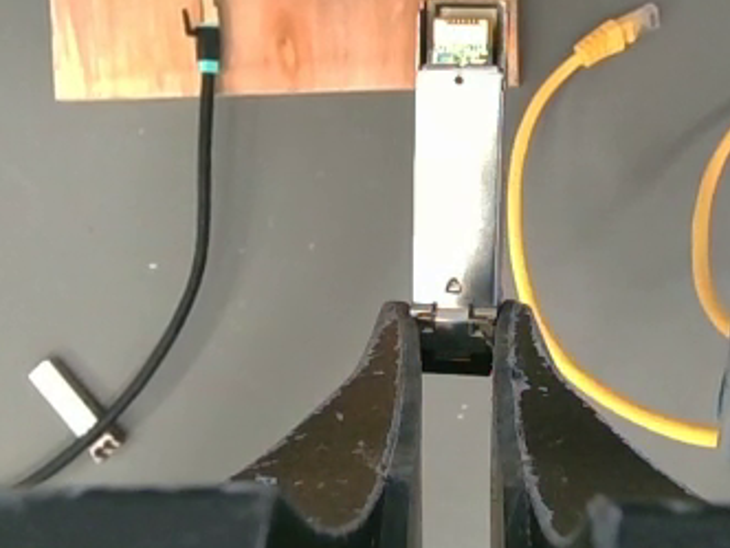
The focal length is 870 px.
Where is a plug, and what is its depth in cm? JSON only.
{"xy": [201, 7], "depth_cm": 39.9}
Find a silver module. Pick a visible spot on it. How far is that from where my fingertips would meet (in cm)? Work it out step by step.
Where the fingertips would meet: at (466, 318), depth ≈ 14.9 cm
Silver module: at (460, 161), depth ≈ 13.3 cm
Ahead = object depth - fingertip depth = 13.3 - 14.9 = -1.6 cm
Right of the fingertips ≈ 0.0 cm
Down from the fingertips ≈ -2.6 cm
Distance = √(ahead² + right² + down²) = √((-1.6)² + 0.0² + (-2.6)²) = 3.1 cm
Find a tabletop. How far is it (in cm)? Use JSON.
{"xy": [289, 238], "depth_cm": 42.1}
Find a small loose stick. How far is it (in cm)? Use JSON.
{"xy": [73, 406], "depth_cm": 42.6}
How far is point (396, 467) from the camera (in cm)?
8.0
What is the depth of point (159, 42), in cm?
40.7
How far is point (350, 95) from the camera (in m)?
0.415
